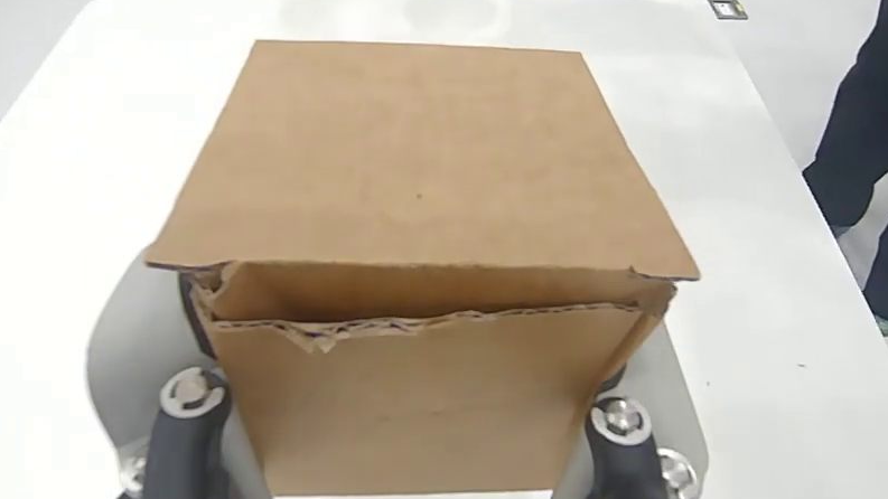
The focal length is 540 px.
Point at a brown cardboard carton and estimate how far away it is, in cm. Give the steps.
Pixel: (420, 250)
Endpoints: (170, 267), (694, 267)
Size in the image = 694 − 170 = 524 px
True size ≈ 8.1 cm
Distance from the camera = focal length × true size ÷ size in the image = 540 × 8.1 ÷ 524 = 8.3 cm
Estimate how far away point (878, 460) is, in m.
0.247
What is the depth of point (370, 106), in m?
0.116
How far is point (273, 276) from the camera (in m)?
0.083
